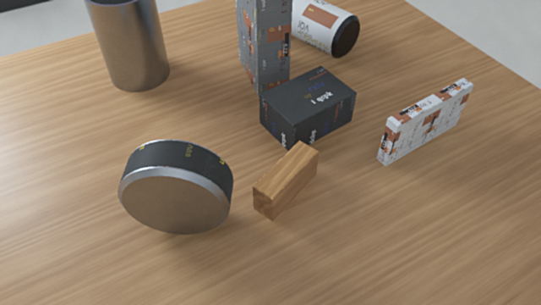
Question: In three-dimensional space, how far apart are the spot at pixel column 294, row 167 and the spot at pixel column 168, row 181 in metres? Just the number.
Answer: 0.11

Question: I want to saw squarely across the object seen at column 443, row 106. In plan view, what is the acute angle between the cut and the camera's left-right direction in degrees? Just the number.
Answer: 56

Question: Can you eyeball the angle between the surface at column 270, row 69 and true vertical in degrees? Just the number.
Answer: 0

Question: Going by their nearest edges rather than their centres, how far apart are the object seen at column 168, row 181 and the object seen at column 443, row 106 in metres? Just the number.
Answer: 0.14

